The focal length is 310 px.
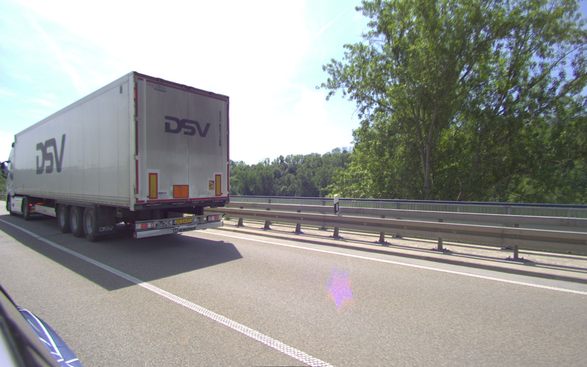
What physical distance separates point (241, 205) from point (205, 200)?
3.54 ft

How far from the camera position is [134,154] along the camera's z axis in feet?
20.9

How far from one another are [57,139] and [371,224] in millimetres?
10384

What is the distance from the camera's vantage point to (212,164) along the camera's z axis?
20.6 feet

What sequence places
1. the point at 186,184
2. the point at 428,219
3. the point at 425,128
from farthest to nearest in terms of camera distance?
the point at 425,128 → the point at 428,219 → the point at 186,184

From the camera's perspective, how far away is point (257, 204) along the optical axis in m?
7.41

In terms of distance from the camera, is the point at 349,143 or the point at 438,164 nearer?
the point at 438,164

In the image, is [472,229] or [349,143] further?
[349,143]

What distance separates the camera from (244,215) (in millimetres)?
7306

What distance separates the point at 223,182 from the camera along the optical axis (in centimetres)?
654

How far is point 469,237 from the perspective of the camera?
600cm

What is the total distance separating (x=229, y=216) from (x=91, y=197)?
404cm

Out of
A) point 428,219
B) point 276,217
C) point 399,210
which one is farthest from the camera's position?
point 276,217

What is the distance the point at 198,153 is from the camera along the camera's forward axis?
6066 mm

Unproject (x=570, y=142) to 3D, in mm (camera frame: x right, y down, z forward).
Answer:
(14391, -1980, 15599)

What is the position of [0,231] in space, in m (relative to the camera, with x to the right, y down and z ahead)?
(-9.86, 1.62, 10.42)

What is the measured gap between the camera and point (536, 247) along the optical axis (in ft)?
20.4

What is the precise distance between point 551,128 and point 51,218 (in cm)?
2821

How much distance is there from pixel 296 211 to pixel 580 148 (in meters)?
15.0

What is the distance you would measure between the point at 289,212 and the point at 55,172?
26.6 ft

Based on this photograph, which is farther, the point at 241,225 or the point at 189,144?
the point at 241,225

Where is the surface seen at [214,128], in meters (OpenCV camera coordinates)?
(-1.55, -1.10, 6.38)

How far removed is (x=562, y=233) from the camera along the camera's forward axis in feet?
16.8
